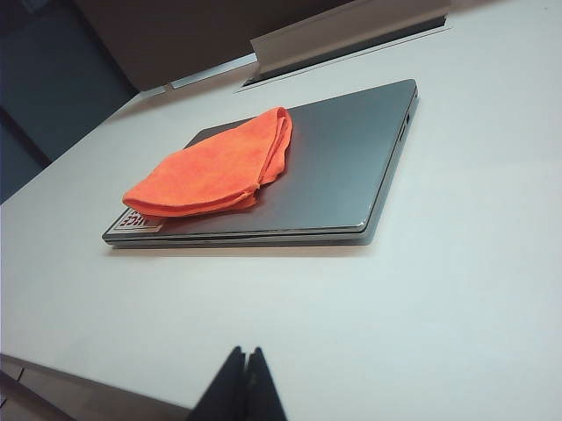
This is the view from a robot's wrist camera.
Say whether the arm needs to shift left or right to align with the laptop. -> Right
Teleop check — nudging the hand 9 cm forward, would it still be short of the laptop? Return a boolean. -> True
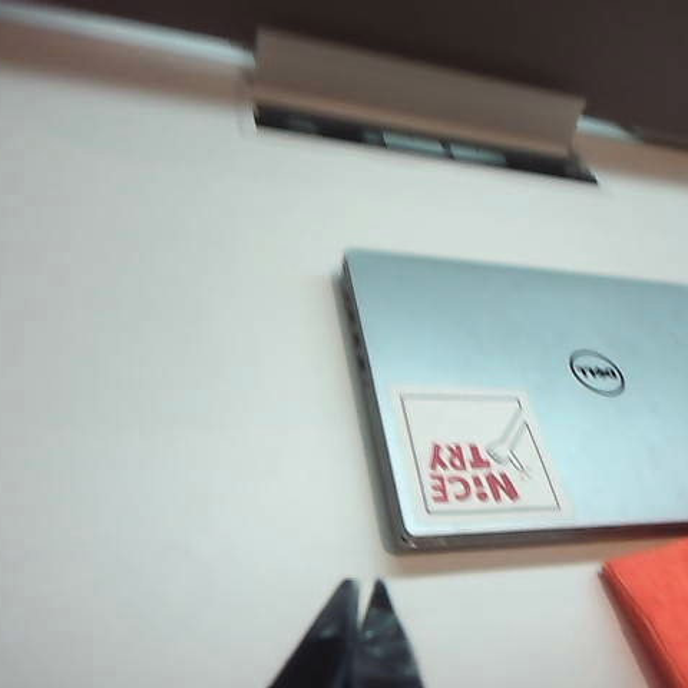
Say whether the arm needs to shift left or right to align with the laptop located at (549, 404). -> Right
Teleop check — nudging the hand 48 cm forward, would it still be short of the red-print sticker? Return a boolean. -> False
